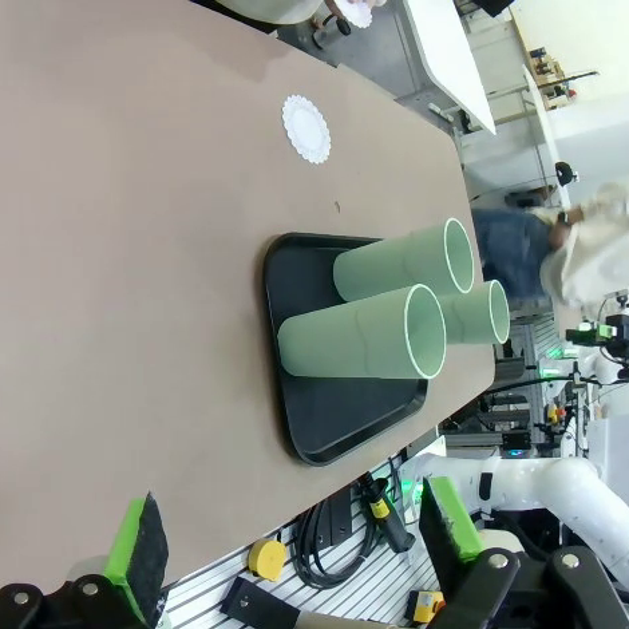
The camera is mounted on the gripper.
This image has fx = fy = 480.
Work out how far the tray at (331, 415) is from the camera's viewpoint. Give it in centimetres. 56.7 cm.
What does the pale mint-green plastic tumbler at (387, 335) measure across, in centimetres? 7.1 cm.
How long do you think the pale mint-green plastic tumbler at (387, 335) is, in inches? 6.7 in.
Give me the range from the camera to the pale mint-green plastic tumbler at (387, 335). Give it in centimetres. 40.9 cm.
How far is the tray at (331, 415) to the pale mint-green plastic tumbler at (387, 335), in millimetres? 190 mm.
